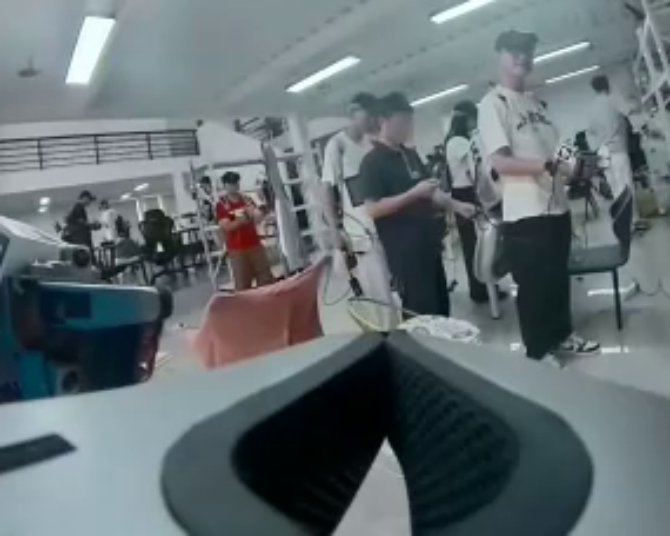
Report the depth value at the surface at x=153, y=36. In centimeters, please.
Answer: That's 270.1 centimeters.
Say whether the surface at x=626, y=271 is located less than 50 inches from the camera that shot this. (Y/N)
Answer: N
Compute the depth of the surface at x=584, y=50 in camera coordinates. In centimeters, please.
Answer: The surface at x=584, y=50 sits about 380.6 centimeters away.
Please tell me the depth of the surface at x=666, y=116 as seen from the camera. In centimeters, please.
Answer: It's about 206.6 centimeters away.
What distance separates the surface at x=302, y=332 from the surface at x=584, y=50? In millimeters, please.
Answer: It's about 5512 millimeters.
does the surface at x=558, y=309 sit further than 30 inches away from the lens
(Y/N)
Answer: Y
